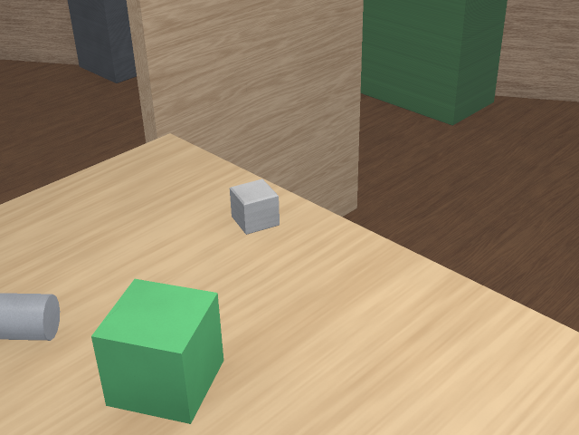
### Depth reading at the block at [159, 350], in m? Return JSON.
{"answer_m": 0.37}

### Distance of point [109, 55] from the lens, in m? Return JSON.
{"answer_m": 2.71}

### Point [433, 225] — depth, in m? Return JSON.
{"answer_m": 1.95}

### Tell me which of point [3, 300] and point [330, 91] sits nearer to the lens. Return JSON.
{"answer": "point [3, 300]"}

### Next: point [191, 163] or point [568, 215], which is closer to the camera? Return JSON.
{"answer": "point [191, 163]"}

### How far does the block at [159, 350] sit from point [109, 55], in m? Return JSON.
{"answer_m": 2.49}

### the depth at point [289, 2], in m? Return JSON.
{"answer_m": 1.55}

